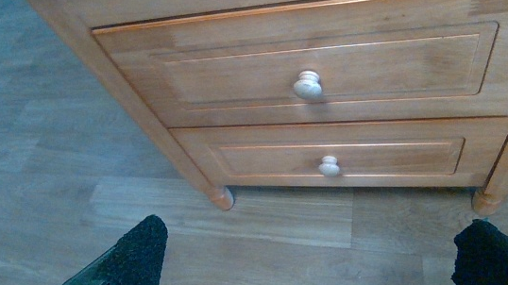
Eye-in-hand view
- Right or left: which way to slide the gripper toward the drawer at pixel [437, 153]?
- Right for the drawer at pixel [437, 153].
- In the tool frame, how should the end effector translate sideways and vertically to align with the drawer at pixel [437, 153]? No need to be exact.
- The gripper should go 17 cm right and 15 cm down.
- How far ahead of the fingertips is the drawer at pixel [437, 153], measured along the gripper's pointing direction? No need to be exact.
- 29 cm or so.
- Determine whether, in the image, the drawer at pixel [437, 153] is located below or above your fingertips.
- In the image, the drawer at pixel [437, 153] is above the fingertips.
